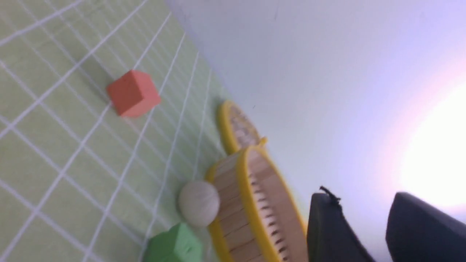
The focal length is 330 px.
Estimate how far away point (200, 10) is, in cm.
70.7
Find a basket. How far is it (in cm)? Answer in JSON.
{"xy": [233, 203], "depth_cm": 40.8}
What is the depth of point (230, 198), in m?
0.41
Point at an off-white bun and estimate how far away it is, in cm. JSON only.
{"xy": [199, 203], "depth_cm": 36.4}
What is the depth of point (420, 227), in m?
0.10
